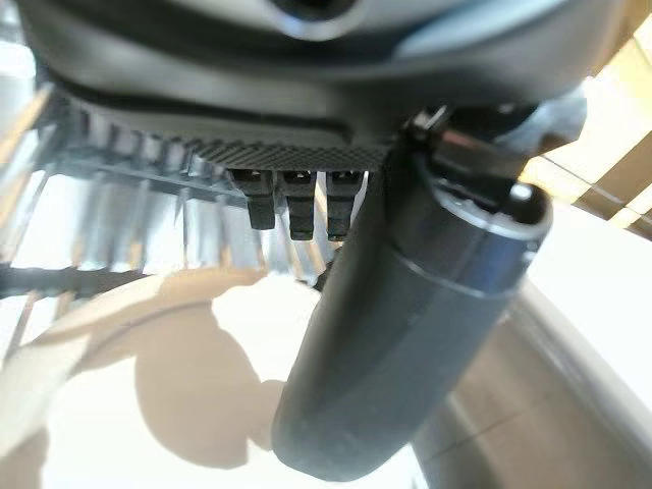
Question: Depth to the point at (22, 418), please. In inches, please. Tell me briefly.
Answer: The z-distance from the camera to the point at (22, 418) is 4.4 in.

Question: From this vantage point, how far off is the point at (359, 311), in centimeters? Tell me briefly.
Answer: In camera coordinates, the point at (359, 311) has a depth of 6.3 cm.

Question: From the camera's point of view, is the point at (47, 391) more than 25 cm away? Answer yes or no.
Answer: no

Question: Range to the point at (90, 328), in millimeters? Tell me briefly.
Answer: Seen from the camera, the point at (90, 328) lies at a depth of 145 mm.

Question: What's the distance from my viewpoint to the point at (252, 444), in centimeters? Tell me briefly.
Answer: The point at (252, 444) has a depth from the camera of 13.1 cm.

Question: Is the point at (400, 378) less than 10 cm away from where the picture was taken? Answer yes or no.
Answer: yes

